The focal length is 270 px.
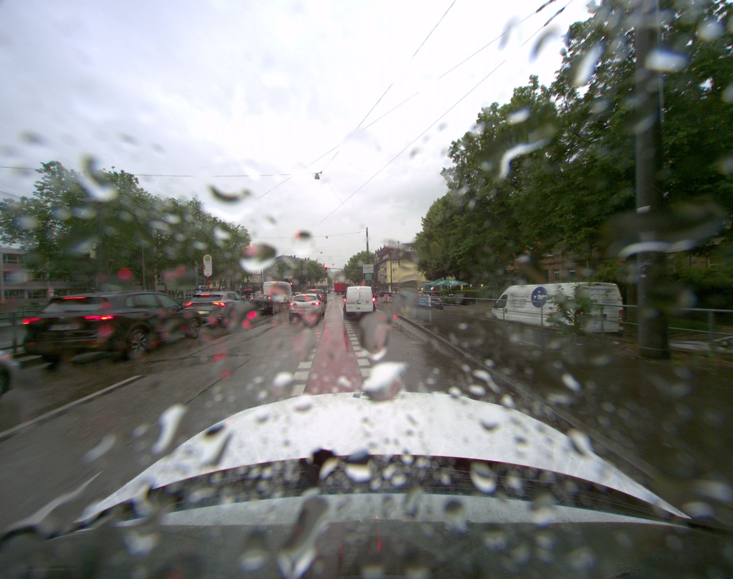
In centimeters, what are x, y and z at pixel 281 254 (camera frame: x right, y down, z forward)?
(-1534, -557, 4665)

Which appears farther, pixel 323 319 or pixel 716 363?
pixel 323 319

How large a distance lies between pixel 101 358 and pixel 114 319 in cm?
91

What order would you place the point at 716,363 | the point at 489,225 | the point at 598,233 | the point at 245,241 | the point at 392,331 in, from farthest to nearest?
the point at 245,241 > the point at 489,225 > the point at 598,233 > the point at 392,331 > the point at 716,363

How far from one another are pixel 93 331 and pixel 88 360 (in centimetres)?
75

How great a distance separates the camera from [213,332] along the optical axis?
1177cm

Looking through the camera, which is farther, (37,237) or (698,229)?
(37,237)

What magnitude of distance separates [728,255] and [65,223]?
2427 inches

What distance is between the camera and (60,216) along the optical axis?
33.8m

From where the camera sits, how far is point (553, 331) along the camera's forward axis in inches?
321

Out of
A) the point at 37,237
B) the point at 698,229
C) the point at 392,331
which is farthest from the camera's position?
the point at 37,237

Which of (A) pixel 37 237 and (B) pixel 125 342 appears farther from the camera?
(A) pixel 37 237

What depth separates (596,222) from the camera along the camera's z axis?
43.0 ft

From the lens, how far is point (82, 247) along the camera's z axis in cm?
4312

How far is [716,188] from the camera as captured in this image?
10168 millimetres

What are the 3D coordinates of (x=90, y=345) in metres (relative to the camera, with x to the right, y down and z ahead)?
(-6.09, 1.22, 5.93)

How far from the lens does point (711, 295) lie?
52.0 ft

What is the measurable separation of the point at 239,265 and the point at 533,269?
65.6 metres

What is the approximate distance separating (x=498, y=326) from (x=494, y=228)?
1416 centimetres

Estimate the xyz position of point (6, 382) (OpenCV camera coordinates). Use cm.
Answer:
(-530, 135, 398)

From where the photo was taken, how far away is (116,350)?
6.29 metres

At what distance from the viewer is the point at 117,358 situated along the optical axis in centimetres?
612

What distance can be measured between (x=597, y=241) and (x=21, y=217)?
194 ft
